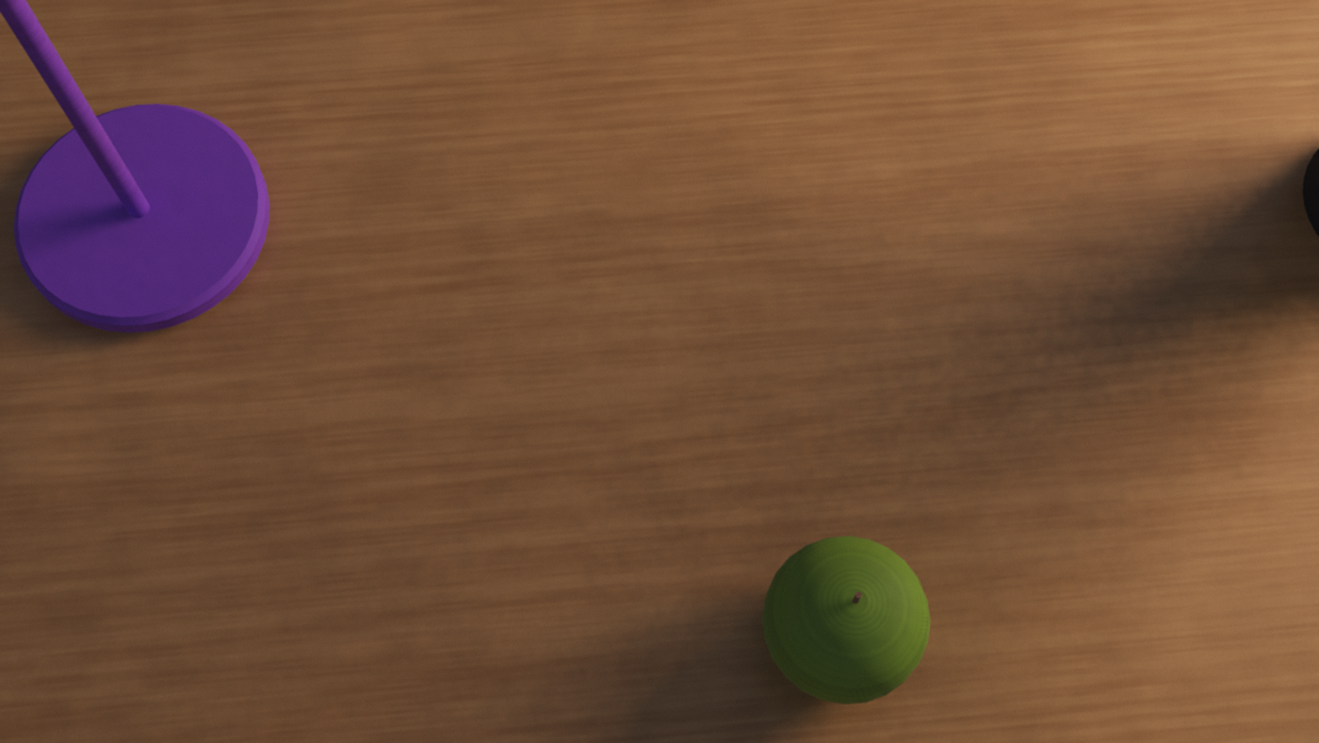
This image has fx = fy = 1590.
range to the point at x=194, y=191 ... 75.8 cm
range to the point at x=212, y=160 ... 76.5 cm
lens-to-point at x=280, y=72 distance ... 80.0 cm
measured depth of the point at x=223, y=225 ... 75.2 cm
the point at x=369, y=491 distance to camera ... 71.8 cm
